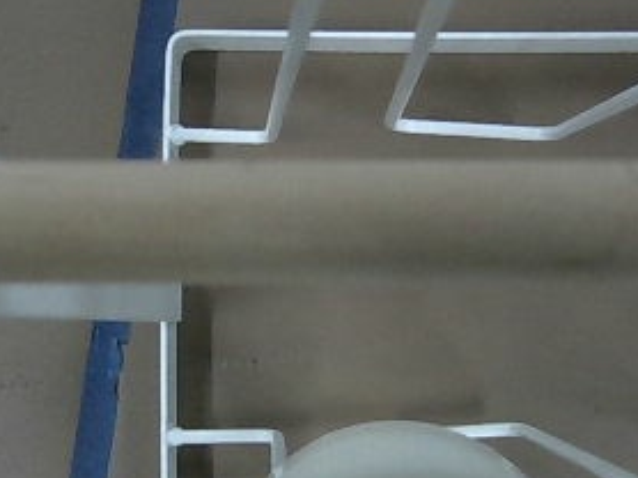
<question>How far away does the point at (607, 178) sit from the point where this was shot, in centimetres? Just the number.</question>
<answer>11.1</answer>
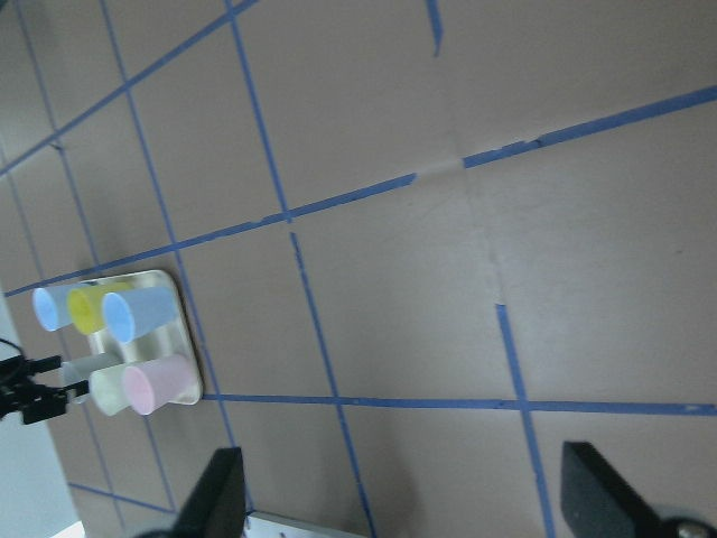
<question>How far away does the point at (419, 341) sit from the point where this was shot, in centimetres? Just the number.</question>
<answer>55.5</answer>
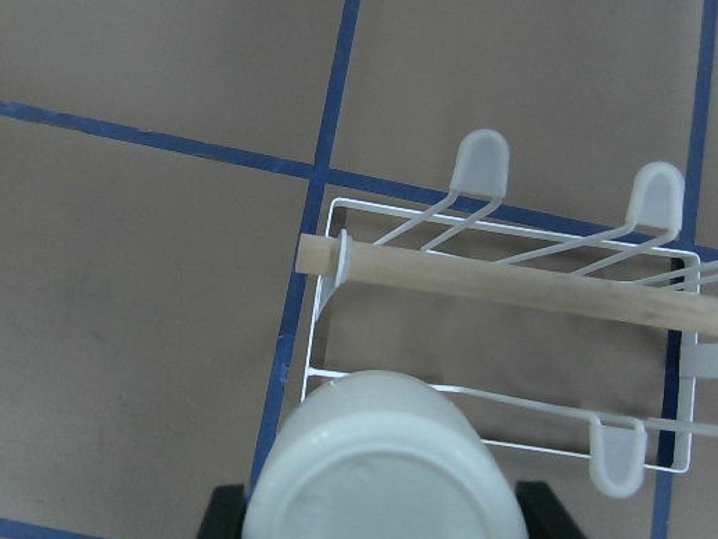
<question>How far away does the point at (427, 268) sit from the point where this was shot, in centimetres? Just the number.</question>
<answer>21.9</answer>
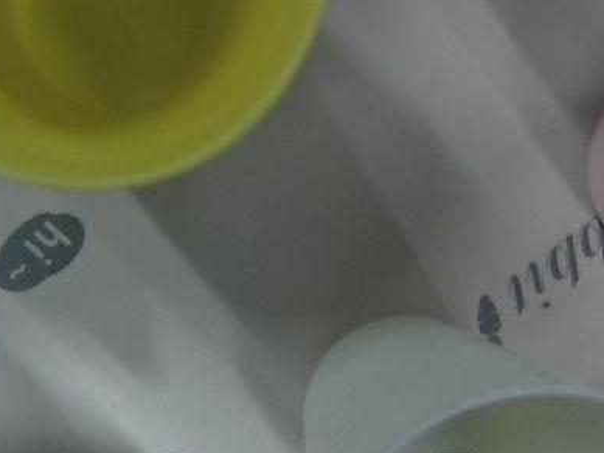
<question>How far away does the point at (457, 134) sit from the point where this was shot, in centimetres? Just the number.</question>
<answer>20.3</answer>
